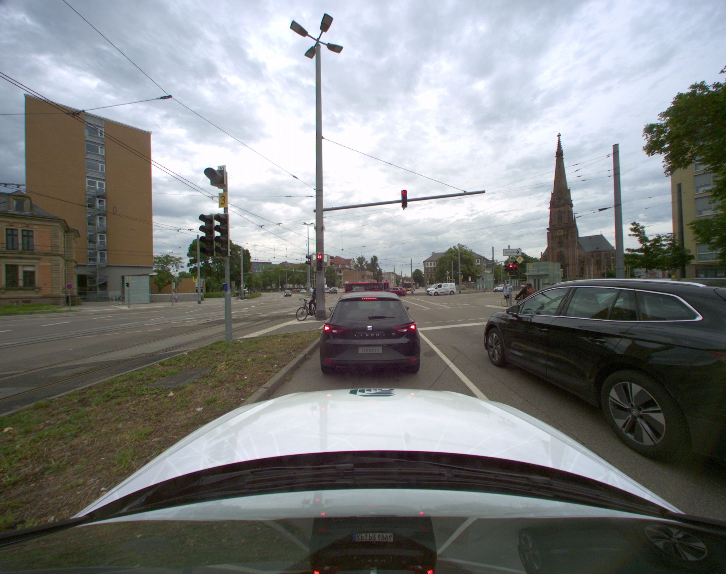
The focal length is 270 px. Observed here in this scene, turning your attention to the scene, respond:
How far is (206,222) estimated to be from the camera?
697 cm

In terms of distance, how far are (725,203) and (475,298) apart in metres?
24.1

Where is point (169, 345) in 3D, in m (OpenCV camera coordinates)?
(-5.86, 1.77, 8.03)

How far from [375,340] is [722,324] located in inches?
135

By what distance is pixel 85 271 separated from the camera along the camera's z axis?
180 ft

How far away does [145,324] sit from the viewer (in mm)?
14346

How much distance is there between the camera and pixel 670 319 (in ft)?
7.76

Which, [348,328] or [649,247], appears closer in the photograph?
[348,328]

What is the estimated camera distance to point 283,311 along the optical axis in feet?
66.5

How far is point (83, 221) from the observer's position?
179 ft

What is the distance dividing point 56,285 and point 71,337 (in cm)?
3545

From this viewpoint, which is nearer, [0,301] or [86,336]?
[86,336]

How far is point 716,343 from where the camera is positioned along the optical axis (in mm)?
1970

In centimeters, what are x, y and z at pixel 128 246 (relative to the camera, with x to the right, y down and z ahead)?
(-5228, -830, 5919)

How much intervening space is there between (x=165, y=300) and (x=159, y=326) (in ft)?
135

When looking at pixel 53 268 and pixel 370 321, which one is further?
pixel 53 268

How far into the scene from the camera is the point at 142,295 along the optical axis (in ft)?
135

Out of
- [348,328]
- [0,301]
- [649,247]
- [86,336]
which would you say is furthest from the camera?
[0,301]

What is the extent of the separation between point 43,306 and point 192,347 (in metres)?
41.8

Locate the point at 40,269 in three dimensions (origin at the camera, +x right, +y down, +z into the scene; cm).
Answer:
(-3938, -192, 3264)

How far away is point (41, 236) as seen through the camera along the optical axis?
108ft

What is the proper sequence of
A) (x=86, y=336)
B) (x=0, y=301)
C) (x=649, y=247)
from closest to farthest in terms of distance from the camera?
(x=86, y=336) → (x=649, y=247) → (x=0, y=301)

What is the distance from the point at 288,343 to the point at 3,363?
656 cm
